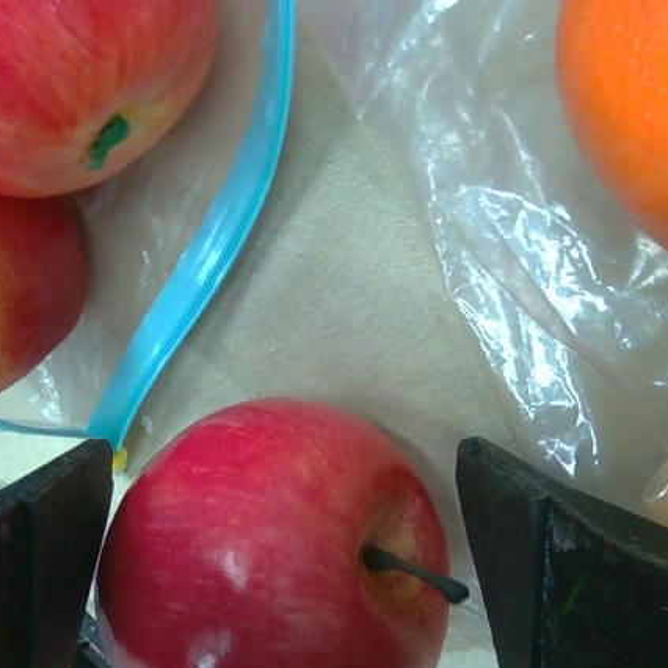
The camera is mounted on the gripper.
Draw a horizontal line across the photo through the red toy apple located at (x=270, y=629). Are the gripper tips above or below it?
Above
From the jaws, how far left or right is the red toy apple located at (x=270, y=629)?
Left by 0.2 cm
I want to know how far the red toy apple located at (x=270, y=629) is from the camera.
Approximately 10.3 cm
